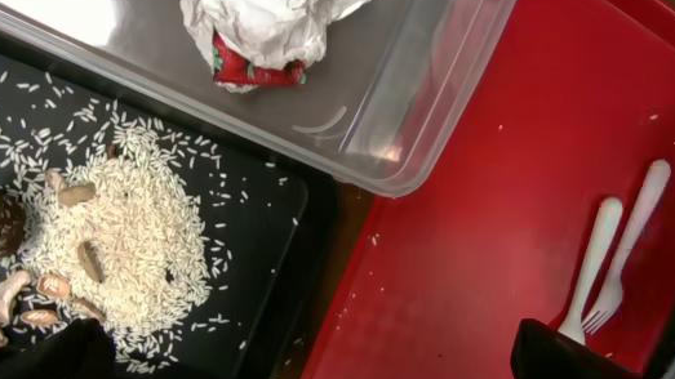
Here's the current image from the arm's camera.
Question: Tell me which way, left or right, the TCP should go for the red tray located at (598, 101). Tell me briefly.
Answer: Right, as far as I can tell.

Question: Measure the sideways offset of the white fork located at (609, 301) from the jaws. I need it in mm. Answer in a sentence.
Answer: It comes to 249 mm to the right.

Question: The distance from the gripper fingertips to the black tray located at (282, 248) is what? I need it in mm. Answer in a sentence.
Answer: That's about 193 mm.

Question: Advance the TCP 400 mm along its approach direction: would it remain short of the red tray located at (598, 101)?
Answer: No

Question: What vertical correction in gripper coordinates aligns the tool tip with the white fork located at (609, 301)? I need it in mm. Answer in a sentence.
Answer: The gripper's vertical error to the white fork located at (609, 301), expressed in its own frame, is 162 mm down.

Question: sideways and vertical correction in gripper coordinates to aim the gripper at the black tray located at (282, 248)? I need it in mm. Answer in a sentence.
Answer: The alignment correction needed for the black tray located at (282, 248) in the end effector's frame is 21 mm to the left and 88 mm down.

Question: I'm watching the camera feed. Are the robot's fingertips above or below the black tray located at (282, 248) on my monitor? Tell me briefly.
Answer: In the photo, the robot's fingertips are below the black tray located at (282, 248).

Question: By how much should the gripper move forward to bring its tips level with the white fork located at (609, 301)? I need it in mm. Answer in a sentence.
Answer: The white fork located at (609, 301) is 203 mm ahead.

